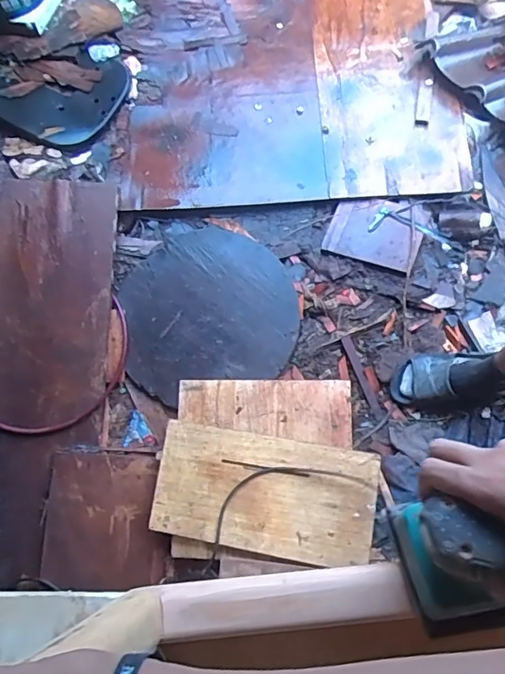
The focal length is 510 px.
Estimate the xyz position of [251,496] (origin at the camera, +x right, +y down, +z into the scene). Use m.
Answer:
(-0.003, 0.353, 1.124)

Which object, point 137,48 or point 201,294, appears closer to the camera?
point 201,294

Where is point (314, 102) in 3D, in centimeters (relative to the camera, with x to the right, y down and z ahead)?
(17.3, -65.7, 142.4)

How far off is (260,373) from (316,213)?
451 mm

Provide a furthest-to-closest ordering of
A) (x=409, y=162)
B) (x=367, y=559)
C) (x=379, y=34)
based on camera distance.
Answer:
(x=379, y=34) > (x=409, y=162) > (x=367, y=559)

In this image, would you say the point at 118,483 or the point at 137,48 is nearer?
the point at 118,483

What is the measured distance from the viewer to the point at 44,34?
1.528 metres

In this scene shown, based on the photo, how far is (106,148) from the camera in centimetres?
143.5

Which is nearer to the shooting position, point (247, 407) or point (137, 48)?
point (247, 407)

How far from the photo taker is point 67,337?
1.261 metres

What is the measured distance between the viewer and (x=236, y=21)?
63.17 inches

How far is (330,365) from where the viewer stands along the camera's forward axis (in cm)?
123.0

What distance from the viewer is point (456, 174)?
1294 mm

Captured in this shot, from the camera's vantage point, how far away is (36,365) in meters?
1.241

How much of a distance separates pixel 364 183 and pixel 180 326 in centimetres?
60.0

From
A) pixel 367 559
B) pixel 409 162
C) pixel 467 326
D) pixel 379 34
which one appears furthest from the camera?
pixel 379 34

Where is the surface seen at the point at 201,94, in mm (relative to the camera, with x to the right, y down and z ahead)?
(-149, -705, 1478)

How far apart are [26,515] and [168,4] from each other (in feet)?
5.158

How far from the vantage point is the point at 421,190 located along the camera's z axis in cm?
129.5

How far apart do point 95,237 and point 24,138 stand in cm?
40.2

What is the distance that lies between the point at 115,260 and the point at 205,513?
0.669 meters

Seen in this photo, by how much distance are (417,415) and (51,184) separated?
3.528 ft

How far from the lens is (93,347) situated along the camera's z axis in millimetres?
1260
